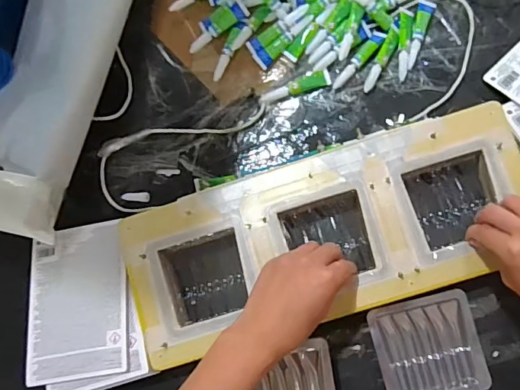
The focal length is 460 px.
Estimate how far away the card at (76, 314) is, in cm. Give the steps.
Edge pixels: (75, 227), (78, 380)
Physical span ≈ 16.8 cm
Span in the image = √((78 − 75)² + (380 − 227)²) = 153 px
Distance = focal length × physical span / span in the image = 460 × 16.8 / 153 = 50.5 cm
